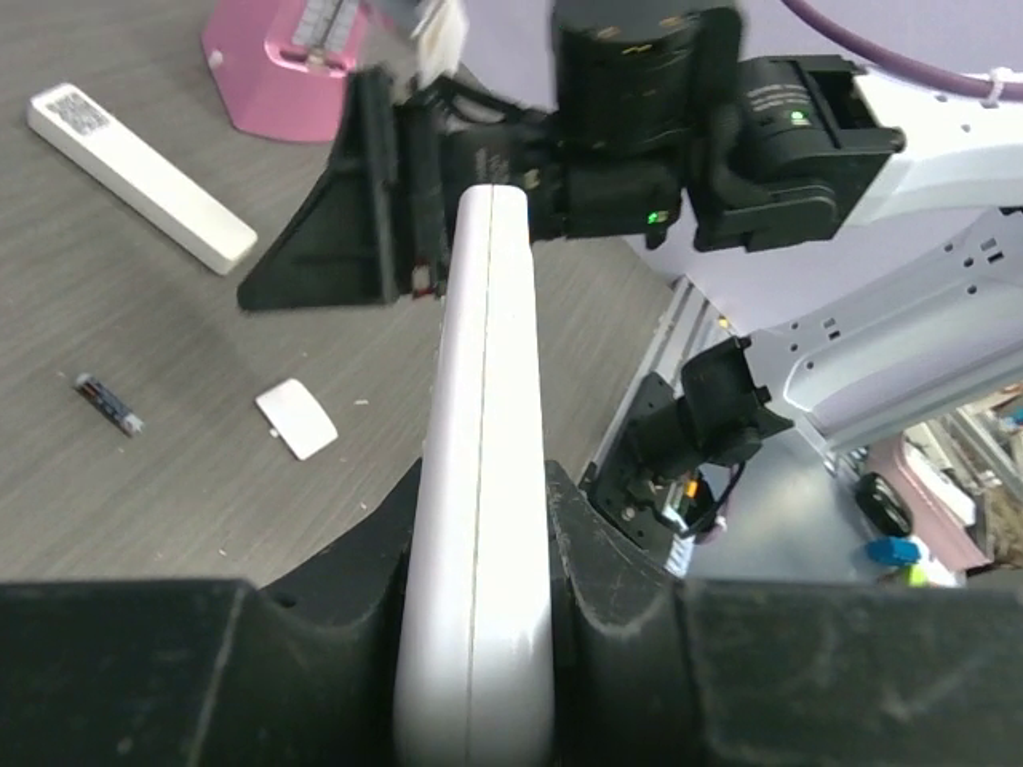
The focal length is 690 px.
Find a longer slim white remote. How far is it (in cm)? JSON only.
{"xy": [138, 154], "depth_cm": 44.5}
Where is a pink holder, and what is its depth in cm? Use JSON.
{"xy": [298, 64], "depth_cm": 51.2}
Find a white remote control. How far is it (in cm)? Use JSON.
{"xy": [489, 400], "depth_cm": 10.0}
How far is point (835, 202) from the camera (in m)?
0.300
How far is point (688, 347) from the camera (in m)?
0.795
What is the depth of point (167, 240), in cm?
45.3
